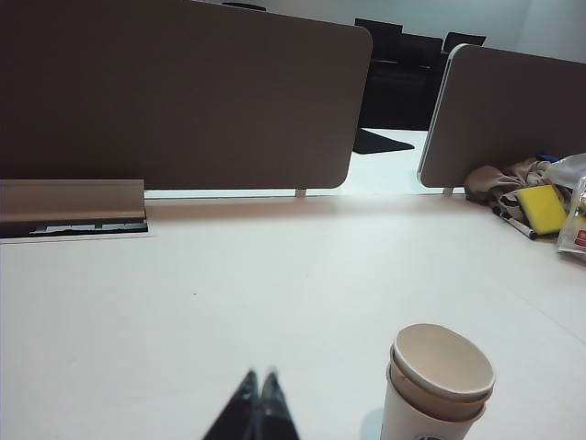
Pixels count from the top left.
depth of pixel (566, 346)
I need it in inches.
20.8 inches
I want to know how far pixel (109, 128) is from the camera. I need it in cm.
69.4 centimetres
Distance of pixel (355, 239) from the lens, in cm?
73.8 centimetres
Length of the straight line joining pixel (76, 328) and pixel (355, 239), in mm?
452 millimetres
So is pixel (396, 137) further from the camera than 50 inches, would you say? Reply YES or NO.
YES
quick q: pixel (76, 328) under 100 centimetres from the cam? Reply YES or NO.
YES
